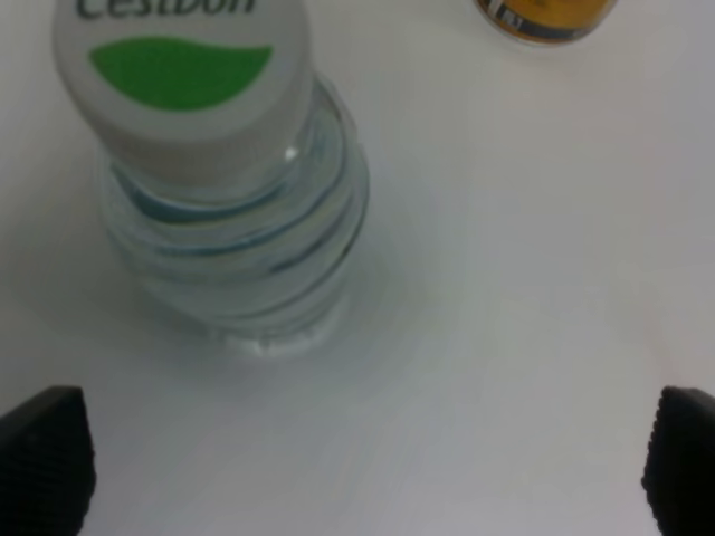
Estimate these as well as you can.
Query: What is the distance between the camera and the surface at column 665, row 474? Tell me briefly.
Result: Depth: 116 millimeters.
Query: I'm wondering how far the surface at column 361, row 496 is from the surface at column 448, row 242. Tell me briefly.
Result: About 98 millimeters.
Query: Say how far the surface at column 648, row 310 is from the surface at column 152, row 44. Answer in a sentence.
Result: The distance is about 231 millimeters.
